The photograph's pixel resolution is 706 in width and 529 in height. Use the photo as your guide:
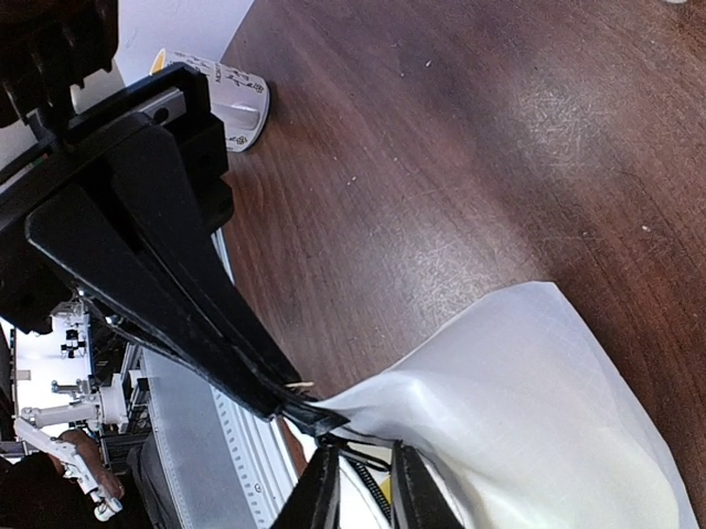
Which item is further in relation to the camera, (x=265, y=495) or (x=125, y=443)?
(x=125, y=443)

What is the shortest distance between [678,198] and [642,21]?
0.090 meters

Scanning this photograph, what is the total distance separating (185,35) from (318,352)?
0.509 metres

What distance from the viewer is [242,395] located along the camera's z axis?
0.268 ft

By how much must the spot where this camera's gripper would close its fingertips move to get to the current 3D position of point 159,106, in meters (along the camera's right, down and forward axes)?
(-0.066, -0.105, 0.009)

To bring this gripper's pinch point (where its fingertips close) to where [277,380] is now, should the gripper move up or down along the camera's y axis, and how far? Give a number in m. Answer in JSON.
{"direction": "up", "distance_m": 0.026}

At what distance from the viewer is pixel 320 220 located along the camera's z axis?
28.2 cm

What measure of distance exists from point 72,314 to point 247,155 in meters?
3.535

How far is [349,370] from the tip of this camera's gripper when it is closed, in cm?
16.1

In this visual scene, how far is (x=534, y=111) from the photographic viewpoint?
16.4cm

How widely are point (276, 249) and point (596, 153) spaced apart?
0.262 m

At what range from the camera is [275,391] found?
0.274 feet

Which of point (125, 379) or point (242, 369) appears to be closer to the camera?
point (242, 369)

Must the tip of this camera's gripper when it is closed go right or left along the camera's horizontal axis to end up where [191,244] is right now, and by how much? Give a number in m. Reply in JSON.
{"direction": "left", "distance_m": 0.042}

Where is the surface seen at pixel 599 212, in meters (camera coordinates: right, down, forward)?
(0.107, -0.022, 0.142)

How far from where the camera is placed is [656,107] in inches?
4.67

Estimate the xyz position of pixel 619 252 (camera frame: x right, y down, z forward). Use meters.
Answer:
(0.113, -0.004, 0.135)

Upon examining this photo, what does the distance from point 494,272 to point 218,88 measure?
0.961 ft

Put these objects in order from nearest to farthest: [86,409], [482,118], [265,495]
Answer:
[482,118]
[265,495]
[86,409]

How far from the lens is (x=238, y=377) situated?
82 mm

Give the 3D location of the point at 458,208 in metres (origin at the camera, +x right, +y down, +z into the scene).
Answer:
(0.054, -0.029, 0.197)

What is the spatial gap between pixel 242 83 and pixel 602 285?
34.5 cm

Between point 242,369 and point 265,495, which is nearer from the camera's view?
point 242,369

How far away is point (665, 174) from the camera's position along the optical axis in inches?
4.66

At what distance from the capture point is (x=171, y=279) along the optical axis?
81 millimetres

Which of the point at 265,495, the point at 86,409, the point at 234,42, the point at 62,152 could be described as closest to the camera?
the point at 62,152

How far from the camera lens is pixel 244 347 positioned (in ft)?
0.274
